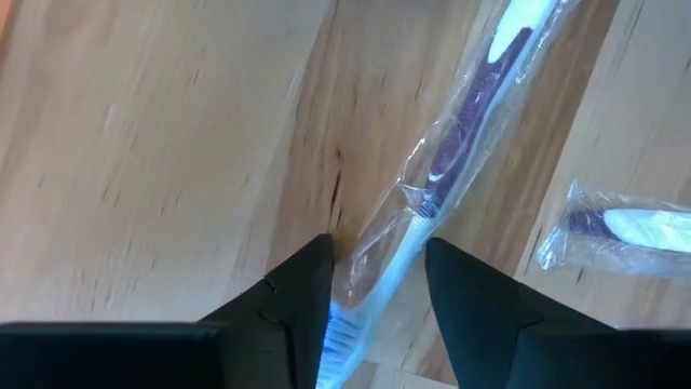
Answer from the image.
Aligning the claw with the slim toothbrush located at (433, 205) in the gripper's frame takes 14 millimeters to the right and 20 millimeters up.
